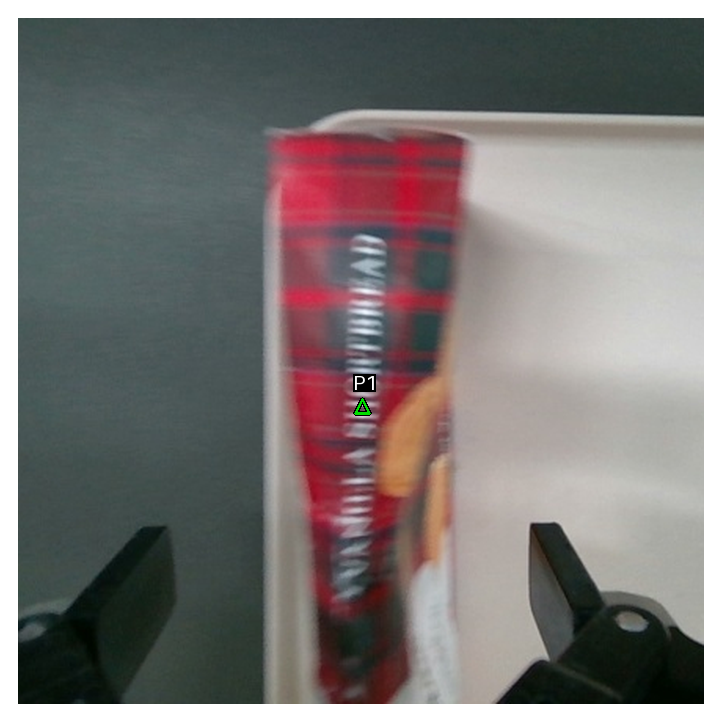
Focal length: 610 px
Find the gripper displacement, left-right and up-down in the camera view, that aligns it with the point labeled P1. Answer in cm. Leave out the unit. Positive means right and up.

[0.6, 4.6]

